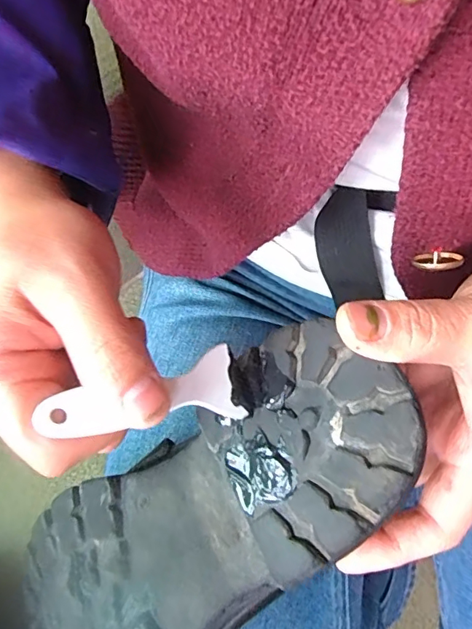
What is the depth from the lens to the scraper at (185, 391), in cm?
16.6
